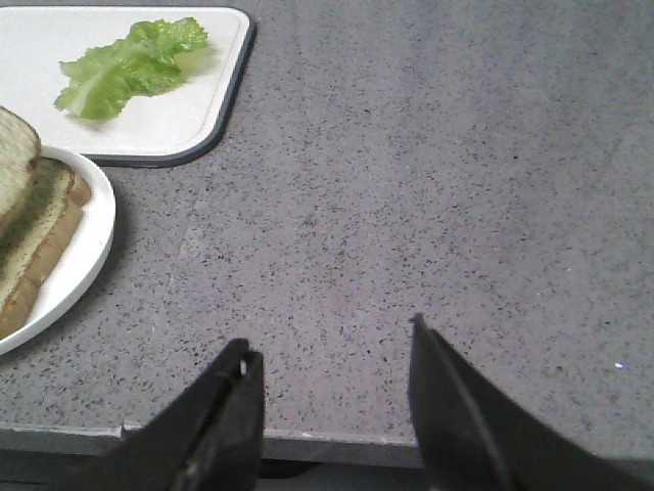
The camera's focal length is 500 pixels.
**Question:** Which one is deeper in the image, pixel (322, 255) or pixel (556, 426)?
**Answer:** pixel (322, 255)

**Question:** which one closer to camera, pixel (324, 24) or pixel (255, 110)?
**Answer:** pixel (255, 110)

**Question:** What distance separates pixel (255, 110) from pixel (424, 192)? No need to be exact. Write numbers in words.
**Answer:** seventeen centimetres

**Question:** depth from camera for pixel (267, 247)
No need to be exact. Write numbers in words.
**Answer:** thirty-four centimetres

